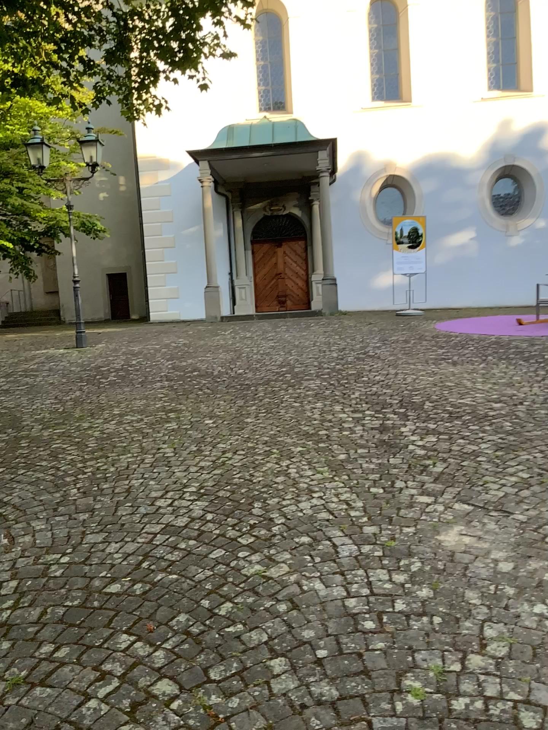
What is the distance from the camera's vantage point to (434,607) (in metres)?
2.17

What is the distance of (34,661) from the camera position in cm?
202

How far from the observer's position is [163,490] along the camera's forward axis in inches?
137

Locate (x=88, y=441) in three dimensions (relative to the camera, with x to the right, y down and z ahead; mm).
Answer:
(-1378, 636, 4566)

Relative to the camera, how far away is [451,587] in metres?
2.30

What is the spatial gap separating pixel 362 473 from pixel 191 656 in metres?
1.81

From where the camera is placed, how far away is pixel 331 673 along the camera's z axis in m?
1.86

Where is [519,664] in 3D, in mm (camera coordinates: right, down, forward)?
(750, 936, 1858)

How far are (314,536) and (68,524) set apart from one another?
1.24 meters

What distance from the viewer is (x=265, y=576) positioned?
2.44 metres

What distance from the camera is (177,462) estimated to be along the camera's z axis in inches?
157

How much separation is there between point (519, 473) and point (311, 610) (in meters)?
1.76

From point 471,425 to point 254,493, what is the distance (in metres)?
1.83

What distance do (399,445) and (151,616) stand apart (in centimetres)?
227

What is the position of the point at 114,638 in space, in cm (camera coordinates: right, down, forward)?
(-55, 97, 211)

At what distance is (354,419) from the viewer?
4.73 m

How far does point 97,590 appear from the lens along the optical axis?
2.43m
